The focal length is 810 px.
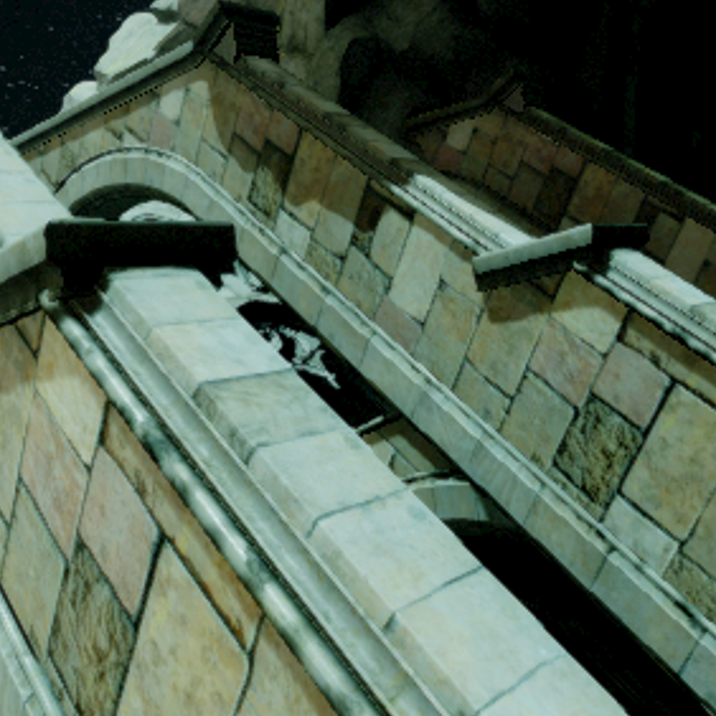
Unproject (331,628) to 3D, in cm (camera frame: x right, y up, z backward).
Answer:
(-6, -85, -275)

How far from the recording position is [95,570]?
406 centimetres

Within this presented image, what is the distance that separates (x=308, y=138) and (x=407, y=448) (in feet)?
12.1

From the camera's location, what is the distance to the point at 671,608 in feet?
21.0

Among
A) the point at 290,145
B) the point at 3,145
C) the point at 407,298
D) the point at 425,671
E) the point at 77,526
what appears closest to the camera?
the point at 425,671

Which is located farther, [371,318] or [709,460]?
[371,318]

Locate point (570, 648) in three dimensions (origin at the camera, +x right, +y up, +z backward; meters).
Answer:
(3.93, -5.23, -14.80)

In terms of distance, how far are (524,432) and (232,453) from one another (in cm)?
468

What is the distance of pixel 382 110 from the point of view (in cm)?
1650

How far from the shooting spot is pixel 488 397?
773 centimetres

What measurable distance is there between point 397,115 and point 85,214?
241 inches

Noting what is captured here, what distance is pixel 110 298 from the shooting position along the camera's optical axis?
3.93 meters

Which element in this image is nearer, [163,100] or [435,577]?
[435,577]

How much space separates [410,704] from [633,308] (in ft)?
14.7

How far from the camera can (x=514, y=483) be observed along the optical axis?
24.6 ft

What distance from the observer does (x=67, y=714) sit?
447 cm

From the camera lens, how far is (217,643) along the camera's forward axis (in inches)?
129

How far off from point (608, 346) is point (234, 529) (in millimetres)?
4411

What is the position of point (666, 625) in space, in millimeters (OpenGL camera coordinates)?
(2512, -2153, -6435)

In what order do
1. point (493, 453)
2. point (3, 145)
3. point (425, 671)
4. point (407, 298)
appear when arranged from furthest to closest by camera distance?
point (407, 298), point (493, 453), point (3, 145), point (425, 671)

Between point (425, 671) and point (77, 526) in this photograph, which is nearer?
point (425, 671)

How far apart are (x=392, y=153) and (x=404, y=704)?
22.7ft

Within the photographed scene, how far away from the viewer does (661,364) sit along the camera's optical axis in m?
6.24
